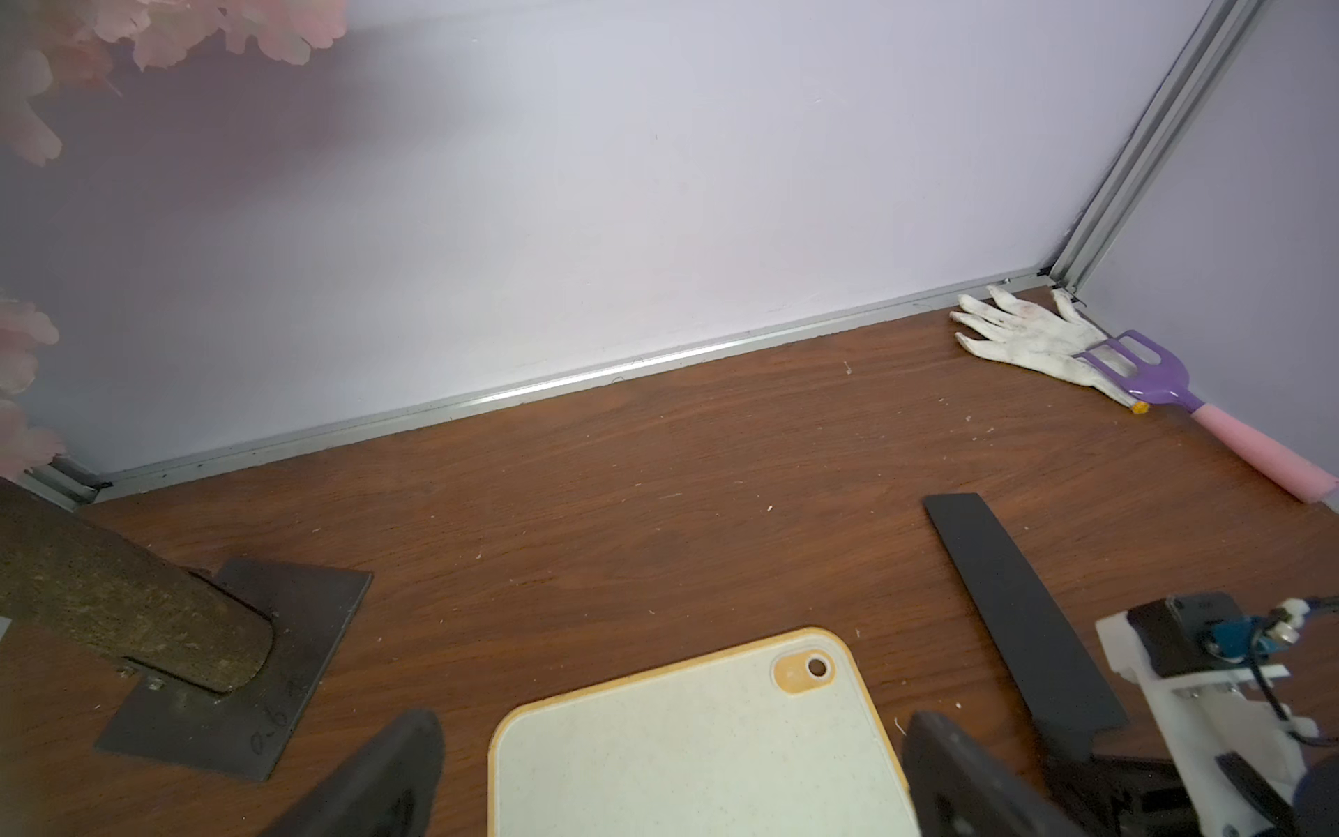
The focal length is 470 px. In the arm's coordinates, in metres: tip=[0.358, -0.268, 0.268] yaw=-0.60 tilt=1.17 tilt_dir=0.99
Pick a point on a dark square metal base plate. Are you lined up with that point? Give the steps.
Dark square metal base plate: at (178, 725)
Going straight down, the gripper lands at: (690, 813)
Error right in the picture ≈ -0.360 m
Error up in the picture ≈ 0.049 m
Picture right, in the arm's axes = (cos(yaw), sin(yaw)) = (cos(-0.60), sin(-0.60)) = (0.825, -0.565)
Picture up, in the arm's axes = (-sin(yaw), cos(yaw)) = (0.565, 0.825)
Move = error right × picture right + error up × picture up = -0.360 × (0.825, -0.565) + 0.049 × (0.565, 0.825) = (-0.269, 0.244) m
Goal = tip + move = (0.358, -0.268) + (-0.269, 0.244) = (0.089, -0.024) m
Distance to move = √((-0.269)² + 0.244²) = 0.363 m
Lined up (within 0.02 m)? 0.363 ≥ 0.02, so no
